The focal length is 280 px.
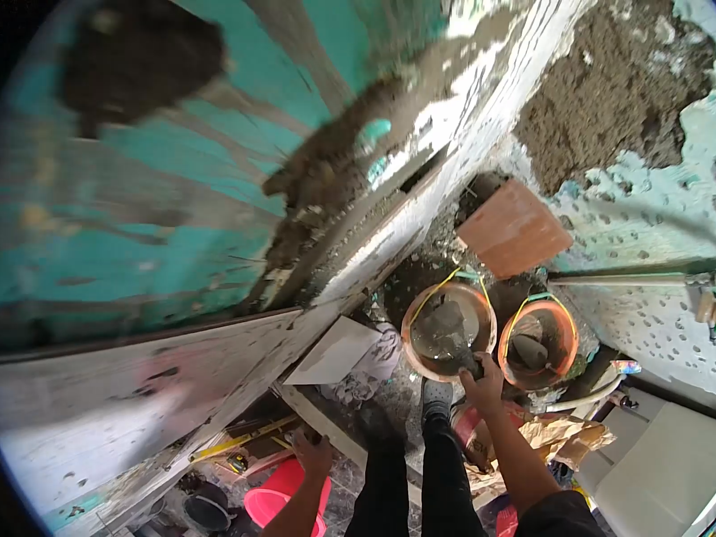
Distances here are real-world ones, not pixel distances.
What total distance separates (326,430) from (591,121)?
3.603 ft

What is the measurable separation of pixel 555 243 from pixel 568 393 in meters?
0.702

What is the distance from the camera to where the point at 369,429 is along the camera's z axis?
889 mm

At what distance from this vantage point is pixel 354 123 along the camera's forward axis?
0.135 m

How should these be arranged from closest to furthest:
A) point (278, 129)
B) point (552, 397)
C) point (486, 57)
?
point (278, 129)
point (486, 57)
point (552, 397)

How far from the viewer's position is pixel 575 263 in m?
0.651

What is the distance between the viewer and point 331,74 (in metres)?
0.084

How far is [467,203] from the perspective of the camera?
92.3 centimetres

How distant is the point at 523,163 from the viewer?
1.807 feet

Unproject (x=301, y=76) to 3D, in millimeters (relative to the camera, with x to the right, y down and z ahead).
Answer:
(-21, -65, 76)

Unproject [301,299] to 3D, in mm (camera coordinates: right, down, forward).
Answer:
(-61, 33, 293)

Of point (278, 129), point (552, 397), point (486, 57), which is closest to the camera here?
point (278, 129)

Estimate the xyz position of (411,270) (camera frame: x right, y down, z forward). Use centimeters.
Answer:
(19.0, 0.8, 97.0)

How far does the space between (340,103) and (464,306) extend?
79.4cm

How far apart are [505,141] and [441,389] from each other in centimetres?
82.7

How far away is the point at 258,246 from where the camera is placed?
0.499ft

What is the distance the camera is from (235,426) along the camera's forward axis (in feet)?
2.679

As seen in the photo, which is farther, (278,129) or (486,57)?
(486,57)

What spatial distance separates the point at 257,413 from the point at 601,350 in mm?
1485

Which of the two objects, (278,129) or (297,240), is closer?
(278,129)

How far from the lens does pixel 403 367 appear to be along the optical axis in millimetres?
949

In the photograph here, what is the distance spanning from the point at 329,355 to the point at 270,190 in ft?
2.736
